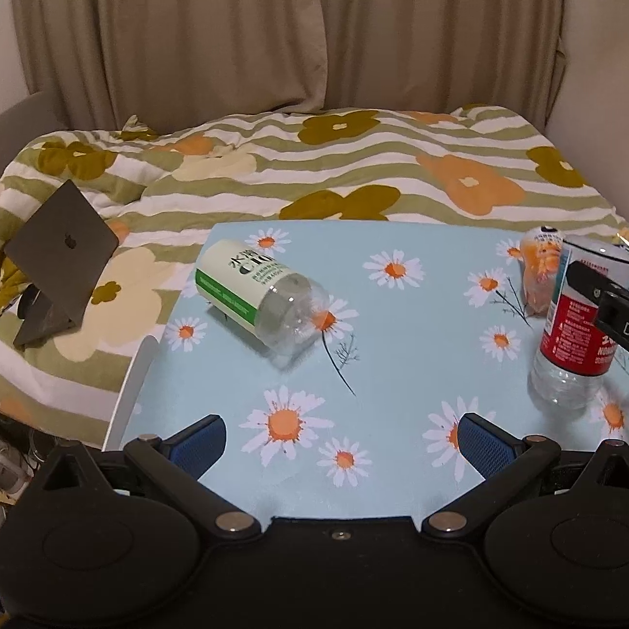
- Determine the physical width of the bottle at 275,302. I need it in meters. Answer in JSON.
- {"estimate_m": 0.057}
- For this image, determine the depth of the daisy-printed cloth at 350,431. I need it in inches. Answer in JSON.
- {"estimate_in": 9.9}
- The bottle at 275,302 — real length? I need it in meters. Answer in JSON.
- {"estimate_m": 0.121}
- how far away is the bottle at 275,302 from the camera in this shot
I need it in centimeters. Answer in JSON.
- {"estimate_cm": 26.1}
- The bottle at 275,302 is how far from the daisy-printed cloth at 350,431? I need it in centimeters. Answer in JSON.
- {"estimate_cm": 10.8}
